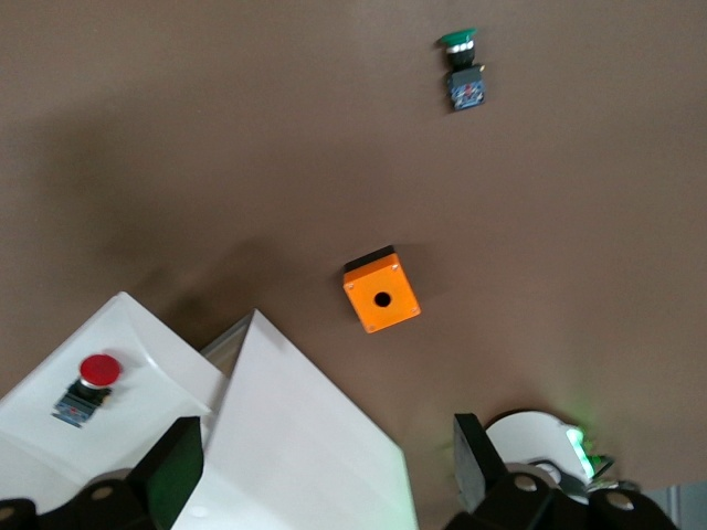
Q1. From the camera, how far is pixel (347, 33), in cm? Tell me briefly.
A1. Around 46.4 centimetres.

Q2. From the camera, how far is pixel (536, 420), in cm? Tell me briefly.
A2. Around 66.4 centimetres.

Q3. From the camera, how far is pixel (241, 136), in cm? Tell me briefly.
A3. Around 50.9 centimetres.

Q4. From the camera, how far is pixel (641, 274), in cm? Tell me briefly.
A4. Around 58.9 centimetres.

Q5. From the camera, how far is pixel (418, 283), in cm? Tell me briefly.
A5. Around 59.1 centimetres.

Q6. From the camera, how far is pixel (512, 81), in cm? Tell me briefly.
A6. Around 48.6 centimetres.

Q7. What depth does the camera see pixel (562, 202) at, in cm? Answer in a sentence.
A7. I'd say 54.5 centimetres.

